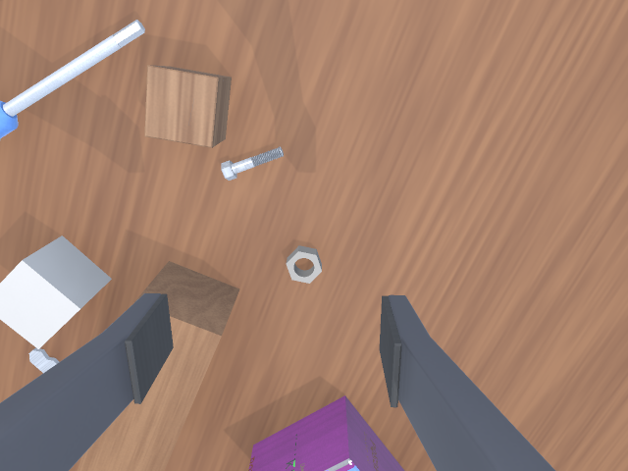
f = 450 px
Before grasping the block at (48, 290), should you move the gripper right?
no
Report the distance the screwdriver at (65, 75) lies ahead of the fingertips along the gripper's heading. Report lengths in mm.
around 63 millimeters
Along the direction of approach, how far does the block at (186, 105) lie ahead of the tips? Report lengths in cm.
around 5.0 centimeters
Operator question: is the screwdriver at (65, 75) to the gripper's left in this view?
yes
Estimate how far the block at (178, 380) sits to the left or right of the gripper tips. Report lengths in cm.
4.1 centimeters to the left
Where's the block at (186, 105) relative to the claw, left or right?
left
